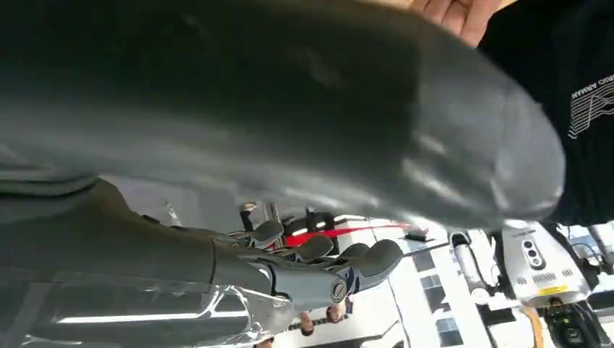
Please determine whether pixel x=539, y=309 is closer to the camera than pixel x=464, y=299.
Yes.
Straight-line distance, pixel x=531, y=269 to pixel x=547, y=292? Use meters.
0.11
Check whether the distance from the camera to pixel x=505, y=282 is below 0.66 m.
No.
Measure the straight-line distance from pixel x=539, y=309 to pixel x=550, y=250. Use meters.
0.29
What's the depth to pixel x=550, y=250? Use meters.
1.39
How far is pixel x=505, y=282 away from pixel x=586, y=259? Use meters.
0.33
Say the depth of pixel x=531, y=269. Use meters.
1.41
